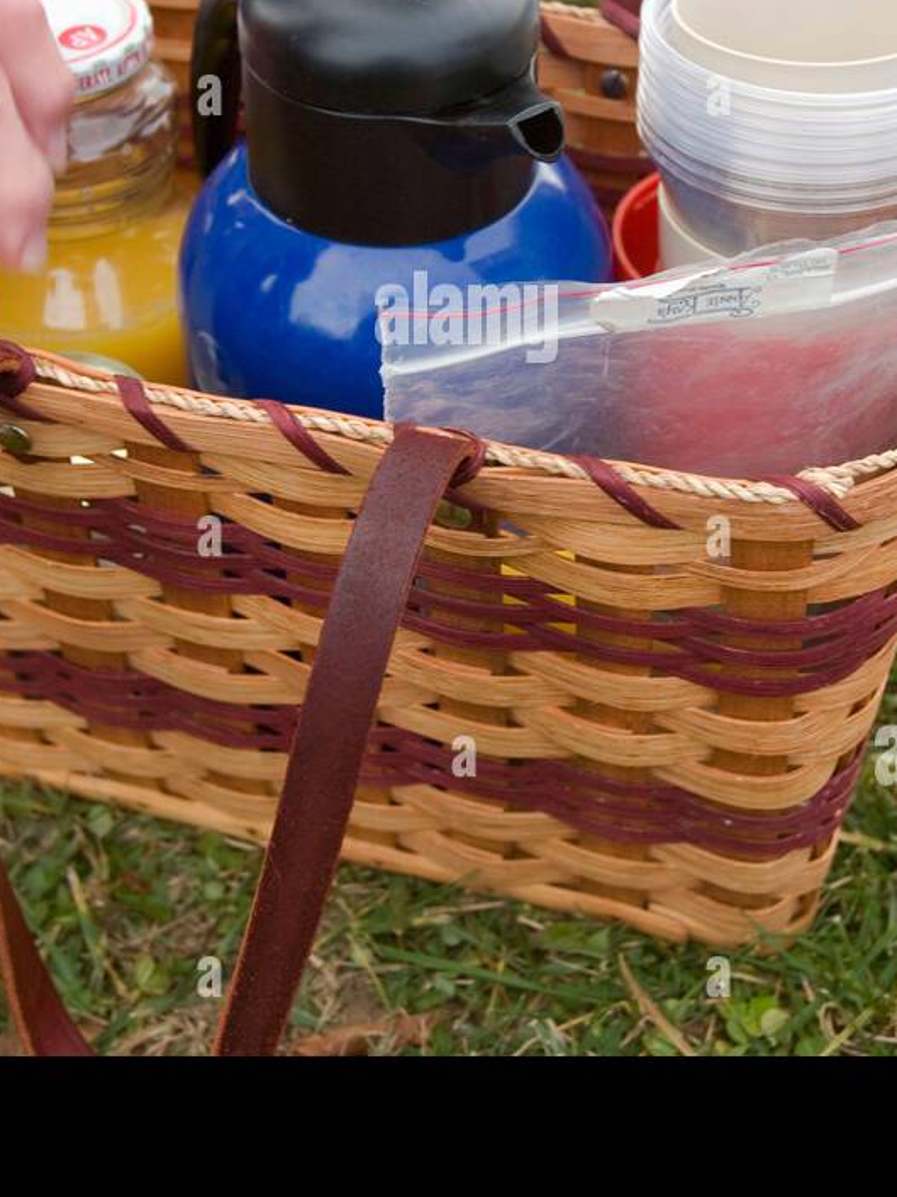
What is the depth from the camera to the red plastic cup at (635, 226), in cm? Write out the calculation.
Edge pixels: (639, 179), (640, 279)
Real span across the line of sight ≈ 6.1 cm
Span in pixels = √((640 − 639)² + (279 − 179)²) = 100 px
Focal length ≈ 1770 px
Depth = focal length × real span / span in pixels = 1770 × 6.1 / 100 = 108.0 cm
